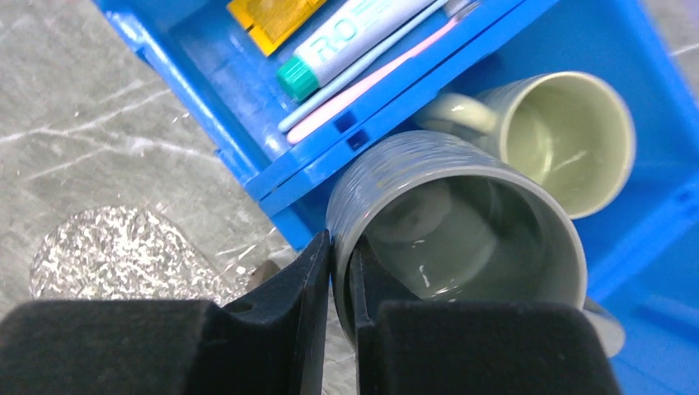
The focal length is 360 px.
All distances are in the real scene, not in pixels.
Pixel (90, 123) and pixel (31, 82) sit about 4.6 centimeters from each other.
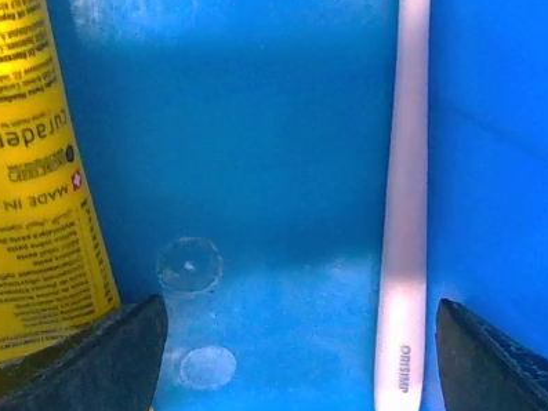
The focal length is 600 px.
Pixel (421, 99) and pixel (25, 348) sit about 10.4 centimeters from each other.
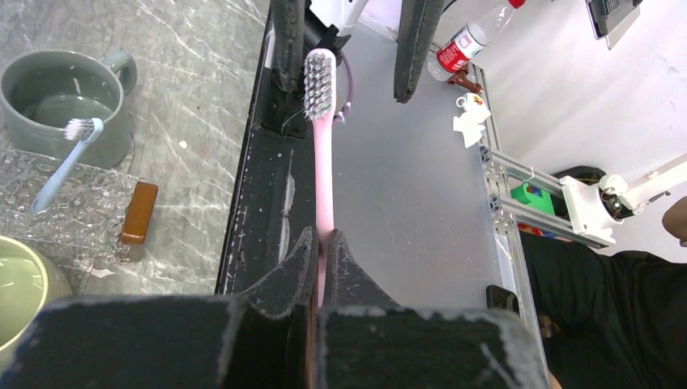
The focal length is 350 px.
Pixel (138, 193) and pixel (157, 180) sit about 9.7 centimeters from each other.
